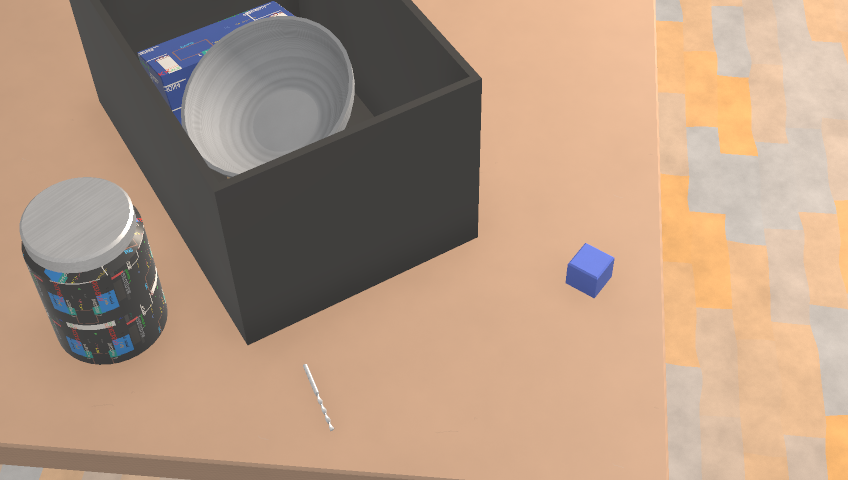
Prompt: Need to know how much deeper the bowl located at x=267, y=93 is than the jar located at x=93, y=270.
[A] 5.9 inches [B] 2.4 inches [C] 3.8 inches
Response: A

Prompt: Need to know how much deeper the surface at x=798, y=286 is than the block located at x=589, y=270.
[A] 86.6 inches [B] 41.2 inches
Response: B

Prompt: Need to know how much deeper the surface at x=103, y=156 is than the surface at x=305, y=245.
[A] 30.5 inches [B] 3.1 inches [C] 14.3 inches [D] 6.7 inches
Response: D

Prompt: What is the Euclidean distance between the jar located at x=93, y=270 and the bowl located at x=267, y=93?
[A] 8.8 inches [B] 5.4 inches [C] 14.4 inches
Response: A

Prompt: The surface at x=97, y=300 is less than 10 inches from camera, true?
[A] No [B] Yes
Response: A

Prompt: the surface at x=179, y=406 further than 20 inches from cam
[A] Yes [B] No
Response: A

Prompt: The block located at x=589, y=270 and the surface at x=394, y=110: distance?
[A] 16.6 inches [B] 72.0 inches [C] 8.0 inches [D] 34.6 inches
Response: C

